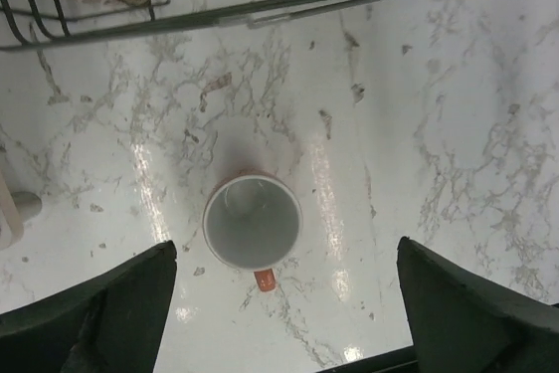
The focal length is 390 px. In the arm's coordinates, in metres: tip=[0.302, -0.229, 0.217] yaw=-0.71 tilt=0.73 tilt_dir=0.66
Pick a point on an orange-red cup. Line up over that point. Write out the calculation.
Orange-red cup: at (252, 222)
Going straight down, the gripper lands at: (248, 185)
Offset right in the image ≈ 0.001 m
Offset up in the image ≈ -0.031 m
Image right, in the arm's axes = (cos(yaw), sin(yaw)) = (cos(-0.71), sin(-0.71)) = (0.758, -0.652)
Image up, in the arm's axes = (-sin(yaw), cos(yaw)) = (0.652, 0.758)
Move = offset right × image right + offset up × image up = 0.001 × (0.758, -0.652) + (-0.031) × (0.652, 0.758) = (-0.019, -0.024) m
Target = tip + move = (0.302, -0.229) + (-0.019, -0.024) = (0.283, -0.253) m
Distance to move = √((-0.019)² + (-0.024)²) = 0.031 m
Lined up to begin with (within 0.02 m)? 0.031 ≥ 0.02, so no
